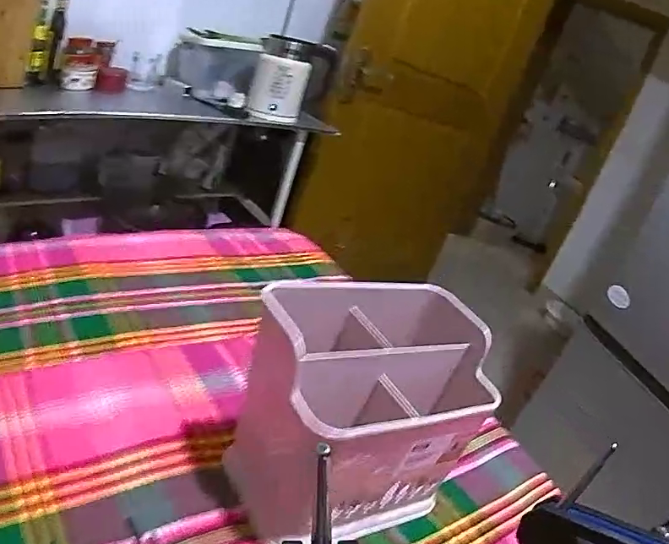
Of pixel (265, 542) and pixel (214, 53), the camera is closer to pixel (265, 542).
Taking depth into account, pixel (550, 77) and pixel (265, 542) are 12.7 feet apart.
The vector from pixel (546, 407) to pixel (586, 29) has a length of 10.0 feet.
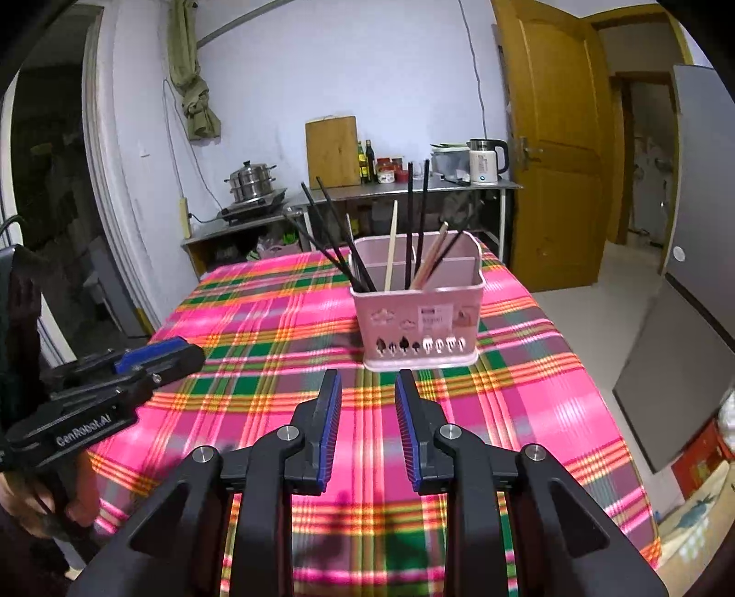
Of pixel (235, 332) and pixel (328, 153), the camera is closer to pixel (235, 332).
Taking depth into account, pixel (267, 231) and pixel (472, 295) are 4.6 feet apart.
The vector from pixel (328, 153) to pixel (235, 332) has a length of 4.7 feet.
